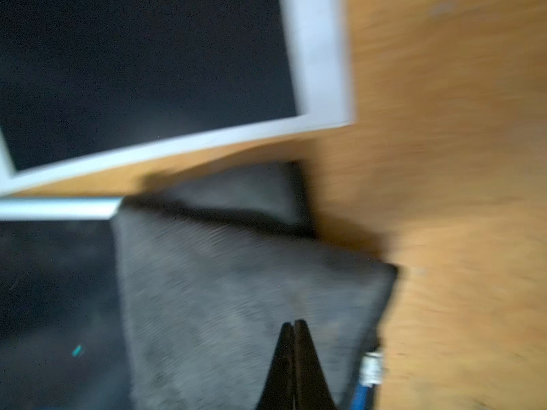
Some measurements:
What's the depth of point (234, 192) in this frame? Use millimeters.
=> I'd say 142 millimeters.
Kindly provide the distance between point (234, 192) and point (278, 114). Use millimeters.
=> Just about 51 millimeters.
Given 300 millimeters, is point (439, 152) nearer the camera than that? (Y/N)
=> Y
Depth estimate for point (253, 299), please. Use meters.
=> Depth: 0.14 meters.
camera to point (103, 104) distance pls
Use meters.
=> It's roughly 0.15 meters from the lens.
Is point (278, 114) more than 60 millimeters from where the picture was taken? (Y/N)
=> Y
